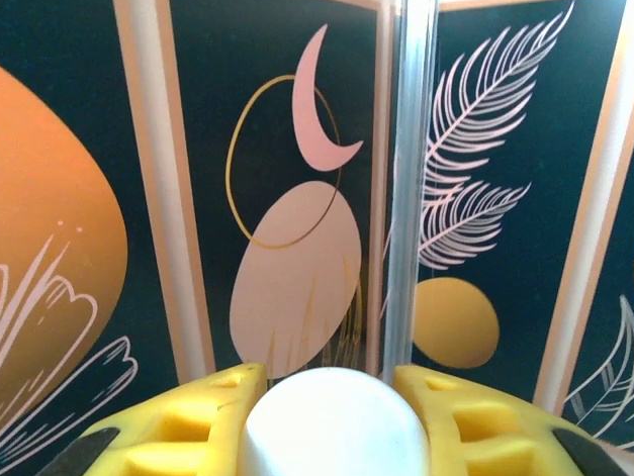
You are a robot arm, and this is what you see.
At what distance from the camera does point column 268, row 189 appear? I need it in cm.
42.0 centimeters
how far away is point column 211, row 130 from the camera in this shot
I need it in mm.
346 millimeters
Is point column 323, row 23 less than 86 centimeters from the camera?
Yes
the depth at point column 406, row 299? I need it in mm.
729 millimeters
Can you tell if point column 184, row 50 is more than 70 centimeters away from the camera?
No
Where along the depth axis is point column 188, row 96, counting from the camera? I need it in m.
0.321 meters
